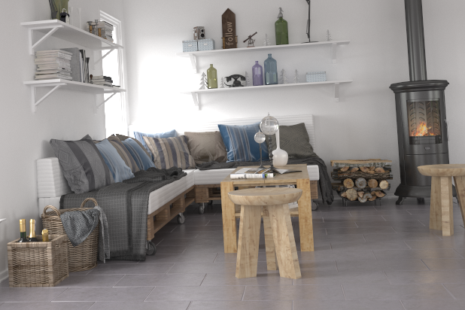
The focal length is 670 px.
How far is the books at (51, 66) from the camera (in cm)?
497.2
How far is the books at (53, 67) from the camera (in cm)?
496.3
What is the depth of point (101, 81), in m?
5.939
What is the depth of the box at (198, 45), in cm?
730.6
